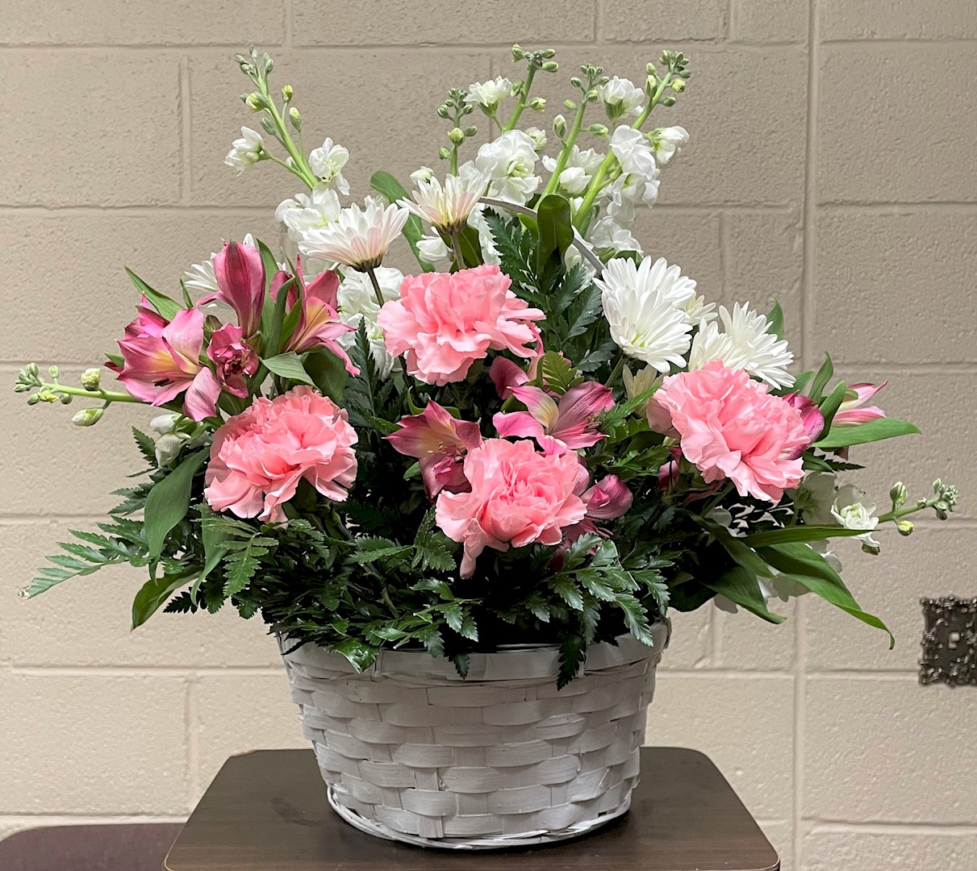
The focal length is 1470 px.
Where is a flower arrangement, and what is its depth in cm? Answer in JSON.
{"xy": [473, 402], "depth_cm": 80.7}
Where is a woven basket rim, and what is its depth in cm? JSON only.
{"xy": [482, 661], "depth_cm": 77.7}
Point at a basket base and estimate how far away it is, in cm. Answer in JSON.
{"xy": [473, 842], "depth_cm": 80.8}
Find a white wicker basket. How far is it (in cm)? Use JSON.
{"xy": [478, 740], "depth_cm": 78.9}
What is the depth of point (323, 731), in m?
0.828
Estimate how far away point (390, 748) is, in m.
0.801
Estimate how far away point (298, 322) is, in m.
0.761
